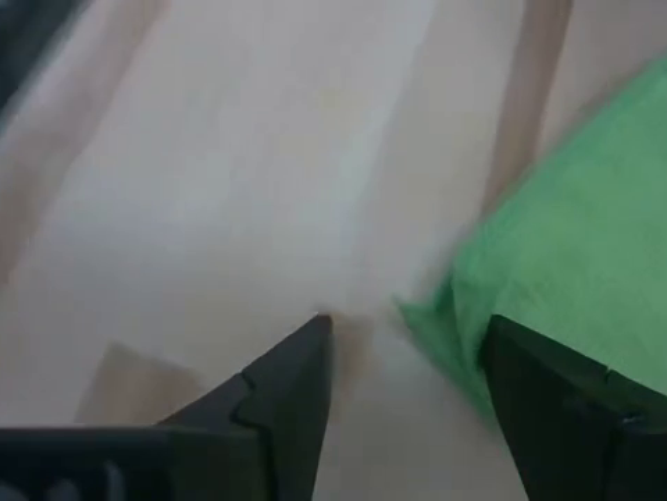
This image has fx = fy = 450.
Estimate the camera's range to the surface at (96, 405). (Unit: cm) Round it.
11

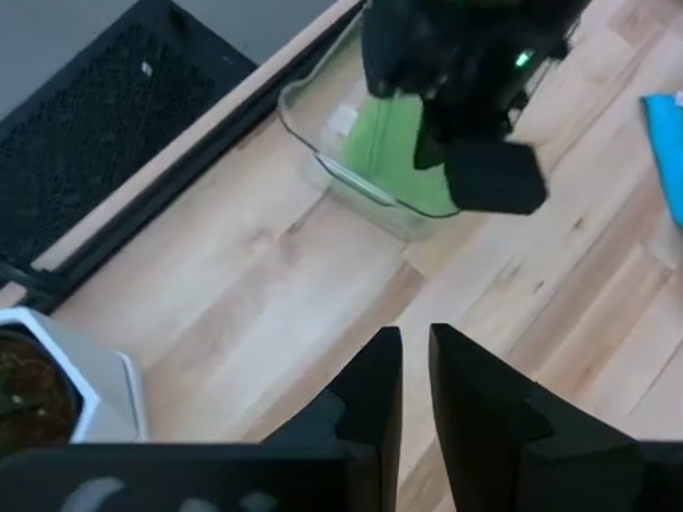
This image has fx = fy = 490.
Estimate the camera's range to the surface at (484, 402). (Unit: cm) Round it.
7

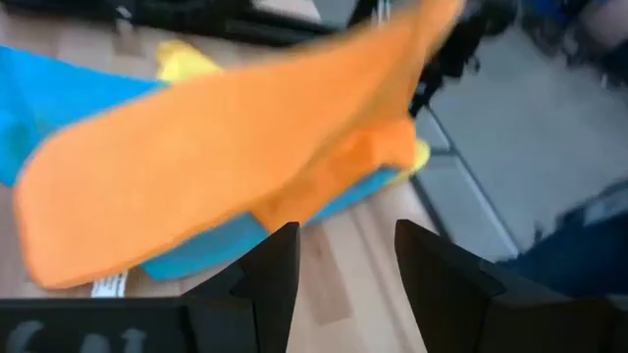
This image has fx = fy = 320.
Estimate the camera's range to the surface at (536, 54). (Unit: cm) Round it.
395

